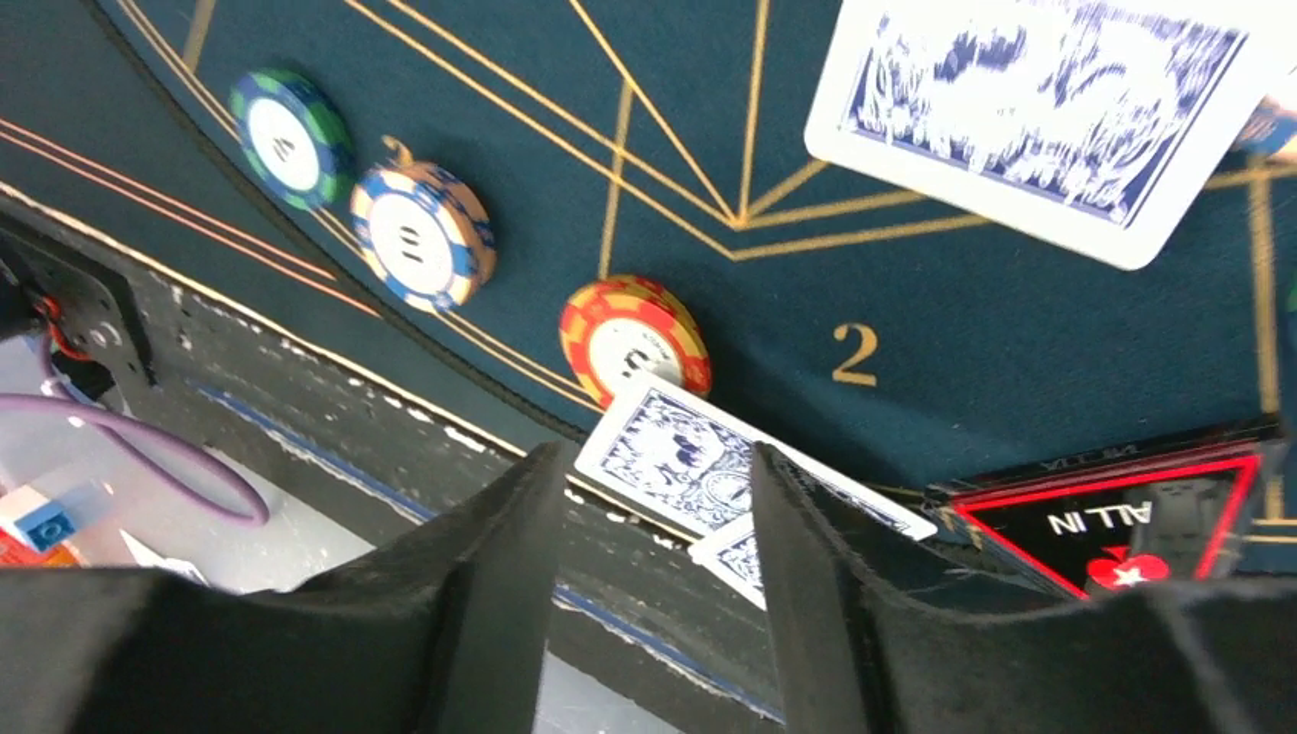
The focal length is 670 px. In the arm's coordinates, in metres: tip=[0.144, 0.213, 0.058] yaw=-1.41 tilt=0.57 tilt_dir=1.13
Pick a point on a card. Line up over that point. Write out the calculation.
Card: pixel (1051, 113)
Where the gripper would land: (708, 426)
Error right in the picture ≈ 0.059 m
Error up in the picture ≈ 0.080 m
Picture right, in the arm's axes = (cos(yaw), sin(yaw)) = (cos(-1.41), sin(-1.41)) = (0.160, -0.987)
Picture up, in the arm's axes = (-sin(yaw), cos(yaw)) = (0.987, 0.160)
Move = error right · picture right + error up · picture up = 0.059 · (0.160, -0.987) + 0.080 · (0.987, 0.160) = (0.088, -0.045) m
Goal = tip + move = (0.144, 0.213) + (0.088, -0.045) = (0.232, 0.168) m
Distance to move = √(0.088² + (-0.045)²) = 0.099 m
Lined up to begin with (within 0.02 m)? 0.099 ≥ 0.02, so no
